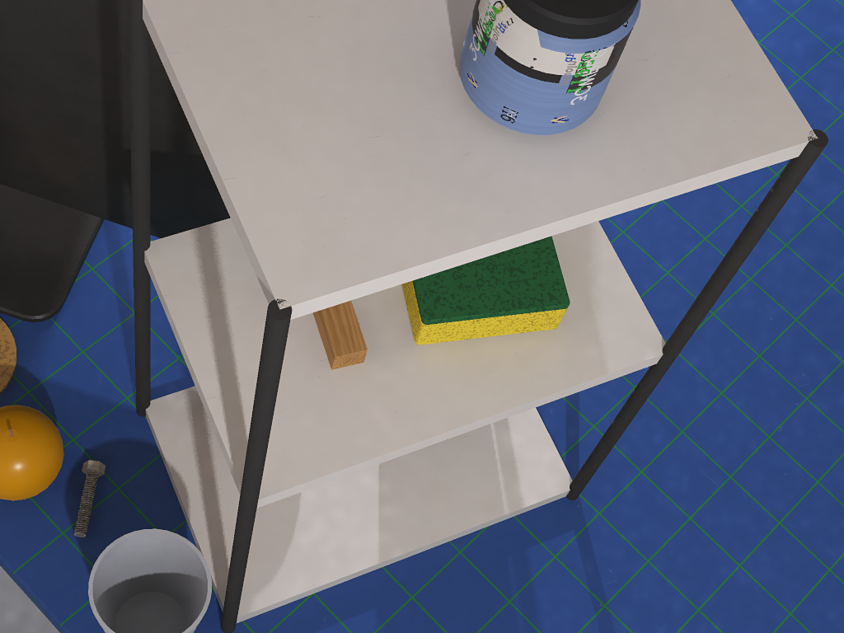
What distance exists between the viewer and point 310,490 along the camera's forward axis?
124.7 centimetres

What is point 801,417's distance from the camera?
137.1 cm

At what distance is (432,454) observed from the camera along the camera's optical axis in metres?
1.28

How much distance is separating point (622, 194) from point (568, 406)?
0.57 meters

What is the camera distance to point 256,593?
120.0 centimetres

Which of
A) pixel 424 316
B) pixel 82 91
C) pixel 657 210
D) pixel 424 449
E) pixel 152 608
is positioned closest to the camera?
pixel 424 316

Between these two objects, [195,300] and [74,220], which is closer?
[195,300]

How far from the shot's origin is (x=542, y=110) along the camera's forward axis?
764 millimetres

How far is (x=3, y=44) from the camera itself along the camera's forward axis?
1.09 m

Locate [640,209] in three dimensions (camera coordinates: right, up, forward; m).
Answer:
(0.210, 0.103, 1.448)

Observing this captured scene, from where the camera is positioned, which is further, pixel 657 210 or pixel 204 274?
pixel 657 210

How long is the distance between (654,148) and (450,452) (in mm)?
535

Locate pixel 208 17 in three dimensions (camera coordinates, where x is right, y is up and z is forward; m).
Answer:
(-0.113, 0.157, 0.792)

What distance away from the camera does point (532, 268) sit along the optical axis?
40.27 inches

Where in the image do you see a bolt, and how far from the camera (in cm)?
(87, 494), 121.9 cm

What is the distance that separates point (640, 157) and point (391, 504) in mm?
536

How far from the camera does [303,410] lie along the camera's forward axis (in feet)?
3.24

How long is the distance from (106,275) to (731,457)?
57.6 cm
